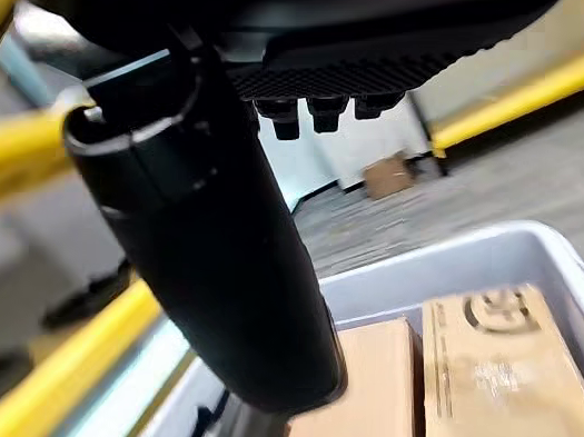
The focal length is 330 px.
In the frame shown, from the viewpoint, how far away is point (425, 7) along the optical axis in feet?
0.152

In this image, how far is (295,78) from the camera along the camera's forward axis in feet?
0.216

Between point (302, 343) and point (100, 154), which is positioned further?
point (302, 343)

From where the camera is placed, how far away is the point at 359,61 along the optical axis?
0.197 feet

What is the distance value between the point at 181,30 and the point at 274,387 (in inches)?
3.16

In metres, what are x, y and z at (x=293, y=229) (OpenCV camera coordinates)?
(0.000, 0.002, 0.072)

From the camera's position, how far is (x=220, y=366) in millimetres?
79

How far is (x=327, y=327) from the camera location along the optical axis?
0.089 metres

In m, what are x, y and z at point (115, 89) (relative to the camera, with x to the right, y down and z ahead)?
(-0.026, -0.019, 0.049)

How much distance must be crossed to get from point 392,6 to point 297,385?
85 mm

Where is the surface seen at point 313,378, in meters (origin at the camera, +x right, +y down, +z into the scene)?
(0.006, 0.043, 0.089)

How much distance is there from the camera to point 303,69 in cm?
6.2

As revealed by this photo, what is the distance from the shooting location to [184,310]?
0.224 feet

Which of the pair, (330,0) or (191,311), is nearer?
(330,0)

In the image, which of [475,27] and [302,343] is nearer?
[475,27]

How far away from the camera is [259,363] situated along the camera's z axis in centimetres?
8.0

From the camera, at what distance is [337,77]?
6.6 centimetres

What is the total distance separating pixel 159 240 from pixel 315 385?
0.061 meters

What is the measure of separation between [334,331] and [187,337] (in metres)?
0.042

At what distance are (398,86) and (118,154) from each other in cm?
5.6

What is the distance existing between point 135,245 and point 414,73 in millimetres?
61
